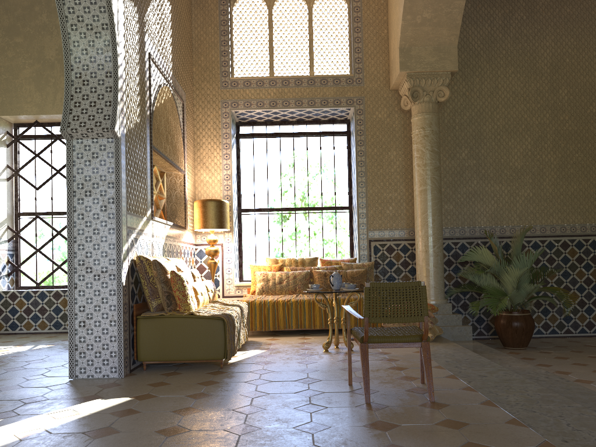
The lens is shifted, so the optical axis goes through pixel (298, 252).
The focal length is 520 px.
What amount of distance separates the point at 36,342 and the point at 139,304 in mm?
4353

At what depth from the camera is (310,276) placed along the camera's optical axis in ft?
36.3

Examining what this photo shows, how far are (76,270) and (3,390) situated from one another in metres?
1.63

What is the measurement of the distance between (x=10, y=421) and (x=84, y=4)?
4997mm

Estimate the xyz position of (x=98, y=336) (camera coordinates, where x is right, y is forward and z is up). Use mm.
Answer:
(-2569, 6622, -1077)

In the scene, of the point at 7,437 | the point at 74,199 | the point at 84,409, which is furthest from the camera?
the point at 74,199

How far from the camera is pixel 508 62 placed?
11.8 m

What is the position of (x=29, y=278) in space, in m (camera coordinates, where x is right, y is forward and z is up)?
(-6.25, 12.01, -0.61)

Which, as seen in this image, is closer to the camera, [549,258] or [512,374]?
[512,374]

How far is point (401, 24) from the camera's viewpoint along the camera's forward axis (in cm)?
1037

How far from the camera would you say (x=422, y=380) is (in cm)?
592

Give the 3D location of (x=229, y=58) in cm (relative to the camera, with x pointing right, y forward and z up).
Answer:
(-156, 1177, 443)

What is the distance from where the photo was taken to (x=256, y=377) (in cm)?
647

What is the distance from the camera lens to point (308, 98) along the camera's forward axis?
11749 mm

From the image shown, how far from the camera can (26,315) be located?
38.1ft

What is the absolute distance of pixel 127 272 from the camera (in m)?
6.95

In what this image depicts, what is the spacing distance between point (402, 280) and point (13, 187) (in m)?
9.45

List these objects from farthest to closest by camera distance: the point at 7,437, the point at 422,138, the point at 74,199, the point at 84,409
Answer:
the point at 422,138
the point at 74,199
the point at 84,409
the point at 7,437

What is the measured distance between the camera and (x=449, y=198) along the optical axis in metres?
11.7

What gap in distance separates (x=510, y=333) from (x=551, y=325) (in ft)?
7.15

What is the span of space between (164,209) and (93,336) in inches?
153

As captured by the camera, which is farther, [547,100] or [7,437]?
[547,100]

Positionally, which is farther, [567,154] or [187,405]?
[567,154]
